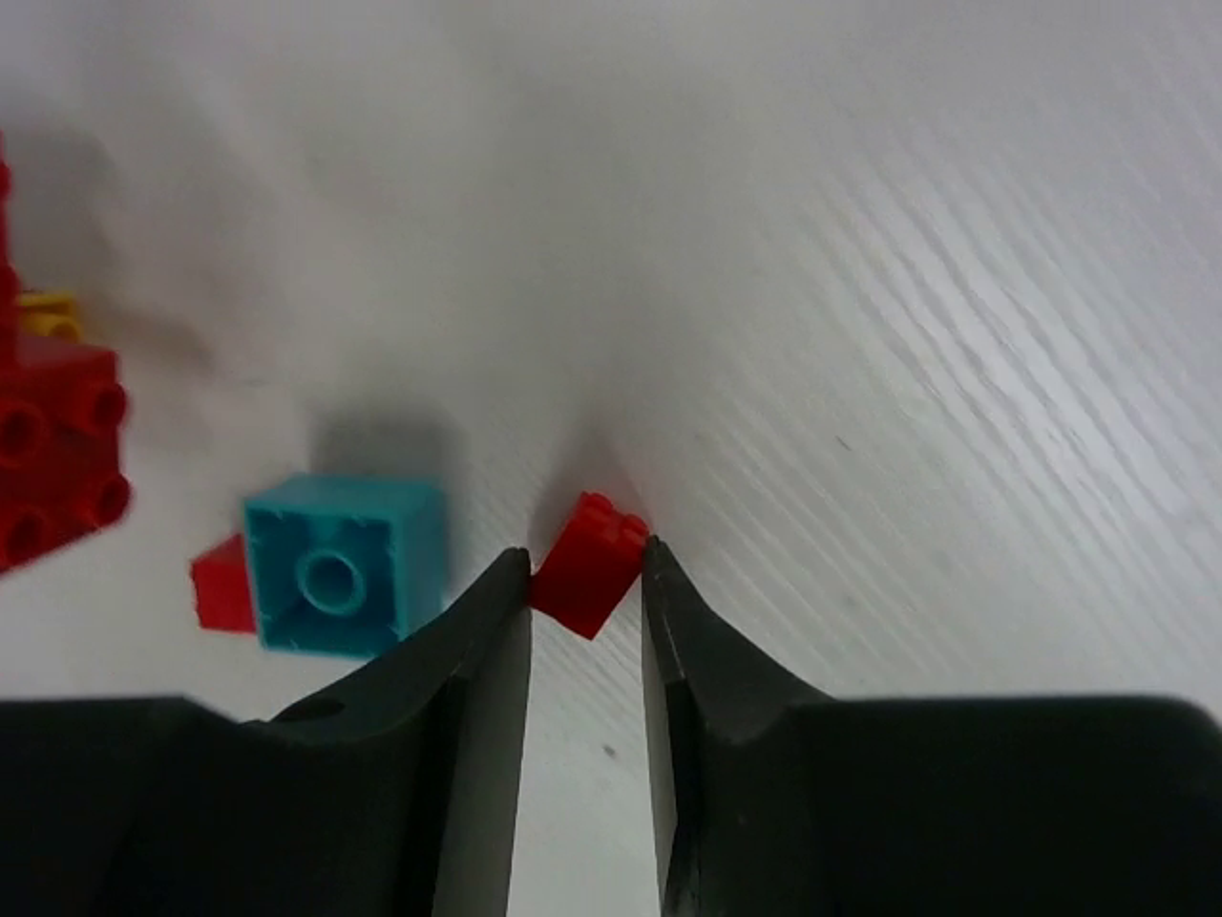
[request] From the camera's view, which side of the red block at (x=48, y=459) should you push, right or left, to slide it toward the teal brick at (x=344, y=562)? Answer in JSON.
[reply] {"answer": "left"}
[request] In the camera image, which way should you move to go from the red block at (x=48, y=459) toward the tiny red lego at (x=589, y=556), left or right? Answer in JSON.
[reply] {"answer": "right"}
